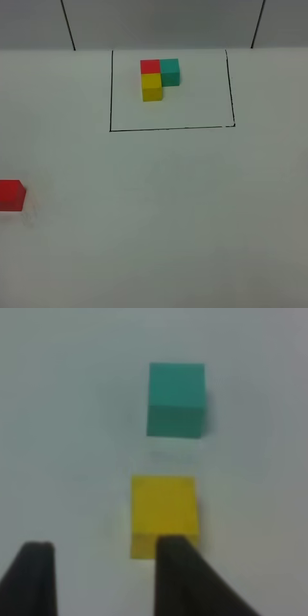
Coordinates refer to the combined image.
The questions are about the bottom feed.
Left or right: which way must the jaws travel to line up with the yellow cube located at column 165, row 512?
right
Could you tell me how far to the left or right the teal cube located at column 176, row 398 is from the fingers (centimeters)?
right 7.4
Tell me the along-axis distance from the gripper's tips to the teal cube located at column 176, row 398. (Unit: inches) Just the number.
11.1
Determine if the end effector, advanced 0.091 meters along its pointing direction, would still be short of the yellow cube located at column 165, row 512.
yep
